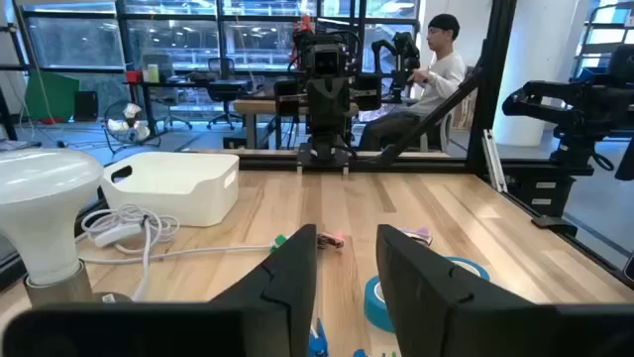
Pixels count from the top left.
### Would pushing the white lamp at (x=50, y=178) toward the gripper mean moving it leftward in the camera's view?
no

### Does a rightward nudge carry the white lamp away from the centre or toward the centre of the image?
toward the centre

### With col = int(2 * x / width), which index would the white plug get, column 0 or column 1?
column 0

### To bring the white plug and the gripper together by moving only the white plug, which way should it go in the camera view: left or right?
right

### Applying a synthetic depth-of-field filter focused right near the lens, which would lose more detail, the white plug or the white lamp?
the white plug

